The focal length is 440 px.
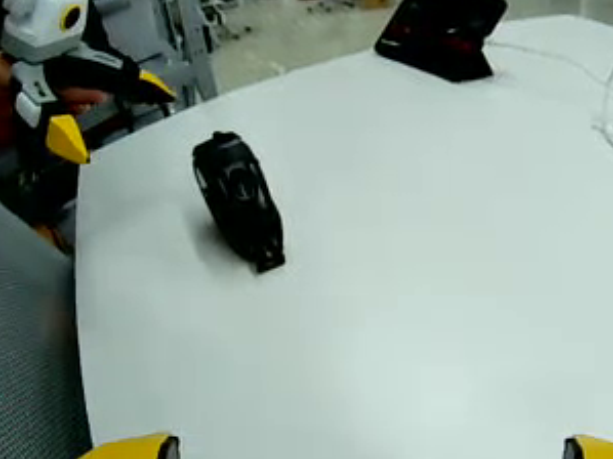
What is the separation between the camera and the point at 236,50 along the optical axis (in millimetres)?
3296

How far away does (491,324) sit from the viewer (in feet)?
0.838

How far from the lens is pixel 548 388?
21.1cm

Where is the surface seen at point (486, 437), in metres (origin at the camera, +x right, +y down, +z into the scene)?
(0.093, 0.113, 0.199)

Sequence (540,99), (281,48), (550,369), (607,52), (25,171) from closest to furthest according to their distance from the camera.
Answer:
(550,369) < (540,99) < (607,52) < (25,171) < (281,48)

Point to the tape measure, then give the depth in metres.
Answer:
[240, 197], 0.318 metres

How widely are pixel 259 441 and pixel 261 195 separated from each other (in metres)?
0.174

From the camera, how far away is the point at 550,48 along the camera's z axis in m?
0.647

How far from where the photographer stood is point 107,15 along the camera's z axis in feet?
3.250

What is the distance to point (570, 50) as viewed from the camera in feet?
2.093

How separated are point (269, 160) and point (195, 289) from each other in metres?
0.183

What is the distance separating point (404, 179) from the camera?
39.3 centimetres

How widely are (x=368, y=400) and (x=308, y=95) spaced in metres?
0.457

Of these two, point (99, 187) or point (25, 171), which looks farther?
point (25, 171)

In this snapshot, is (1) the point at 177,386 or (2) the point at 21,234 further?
(2) the point at 21,234

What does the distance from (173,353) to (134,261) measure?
0.398ft

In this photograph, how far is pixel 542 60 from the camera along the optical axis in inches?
23.61

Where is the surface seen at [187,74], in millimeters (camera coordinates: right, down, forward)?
(-308, -384, 1018)
